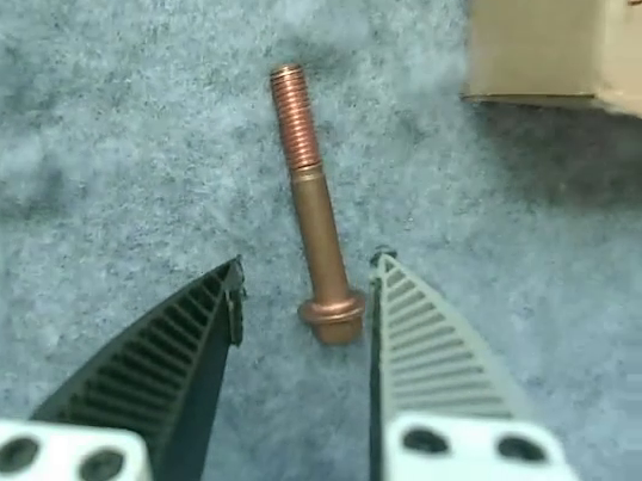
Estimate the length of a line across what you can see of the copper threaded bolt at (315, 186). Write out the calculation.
Actual size ≈ 7.5 cm
Endpoints: (299, 65), (336, 342)
Size in pixels = √((336 - 299)² + (342 - 65)²) = 279 px
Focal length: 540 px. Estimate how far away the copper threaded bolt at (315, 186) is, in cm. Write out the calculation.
Depth = focal length · actual size / size in pixels = 540 · 7.5 / 279 = 14.5 cm
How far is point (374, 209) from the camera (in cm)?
15.6
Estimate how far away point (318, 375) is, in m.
0.160
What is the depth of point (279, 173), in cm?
14.9
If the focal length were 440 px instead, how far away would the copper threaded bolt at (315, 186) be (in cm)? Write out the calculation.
Depth = focal length · actual size / size in pixels = 440 · 7.5 / 279 = 11.8 cm
